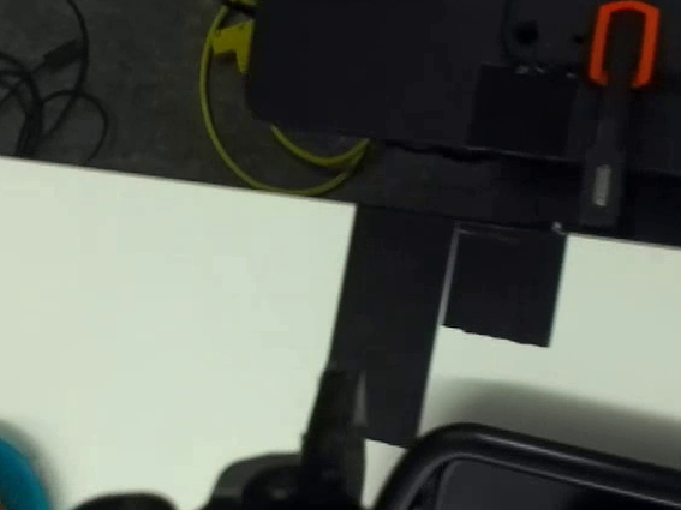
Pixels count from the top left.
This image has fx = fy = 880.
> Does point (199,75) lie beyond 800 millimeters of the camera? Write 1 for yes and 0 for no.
1
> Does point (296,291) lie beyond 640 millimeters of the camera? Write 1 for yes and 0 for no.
0
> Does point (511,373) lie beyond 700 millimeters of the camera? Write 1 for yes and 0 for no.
0
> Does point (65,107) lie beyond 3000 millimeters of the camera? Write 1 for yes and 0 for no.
0
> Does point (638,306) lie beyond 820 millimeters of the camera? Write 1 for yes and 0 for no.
0
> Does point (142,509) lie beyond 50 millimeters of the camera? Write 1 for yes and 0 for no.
1
